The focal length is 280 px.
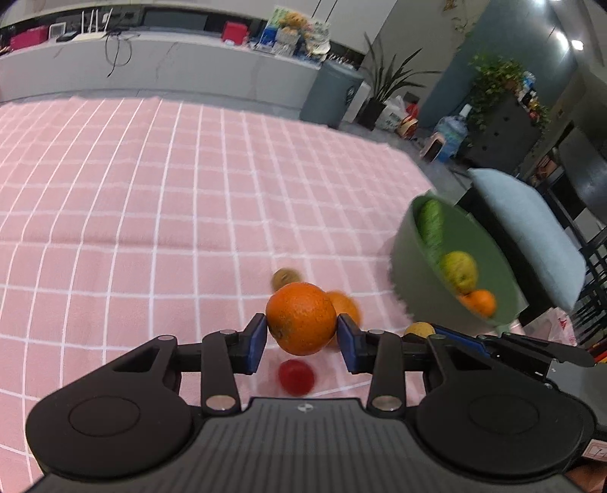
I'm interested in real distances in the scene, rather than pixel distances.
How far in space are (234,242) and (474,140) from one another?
270.7cm

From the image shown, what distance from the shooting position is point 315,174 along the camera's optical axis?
0.411 m

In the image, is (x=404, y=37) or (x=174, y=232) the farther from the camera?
(x=404, y=37)

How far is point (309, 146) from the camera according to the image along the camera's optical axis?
0.462 meters

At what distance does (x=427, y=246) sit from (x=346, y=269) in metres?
0.103

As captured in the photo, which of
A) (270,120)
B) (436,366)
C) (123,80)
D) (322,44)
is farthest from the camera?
(322,44)

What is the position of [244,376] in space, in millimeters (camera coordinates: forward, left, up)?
(198, 46, -93)

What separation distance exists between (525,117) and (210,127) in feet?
10.147

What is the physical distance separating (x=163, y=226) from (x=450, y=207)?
1.177 feet

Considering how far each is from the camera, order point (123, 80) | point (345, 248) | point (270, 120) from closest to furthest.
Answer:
1. point (345, 248)
2. point (270, 120)
3. point (123, 80)

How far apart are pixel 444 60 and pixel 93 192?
2516mm

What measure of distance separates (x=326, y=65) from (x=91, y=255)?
151.1cm

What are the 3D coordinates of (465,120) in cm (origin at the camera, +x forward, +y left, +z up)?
(193.9, -137.6, 115.4)

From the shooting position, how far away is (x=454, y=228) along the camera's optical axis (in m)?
0.365

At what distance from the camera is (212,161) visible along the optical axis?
34.2 cm

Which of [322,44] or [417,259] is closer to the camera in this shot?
[417,259]

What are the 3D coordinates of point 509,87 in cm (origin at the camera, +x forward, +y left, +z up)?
(172.7, -188.1, 154.2)

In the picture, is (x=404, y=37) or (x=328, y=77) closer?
(x=328, y=77)

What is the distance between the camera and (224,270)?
250 millimetres

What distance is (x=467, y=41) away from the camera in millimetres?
1525

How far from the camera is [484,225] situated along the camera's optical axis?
0.644 m

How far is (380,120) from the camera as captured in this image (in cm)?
191.3

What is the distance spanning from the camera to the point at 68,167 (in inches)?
9.53
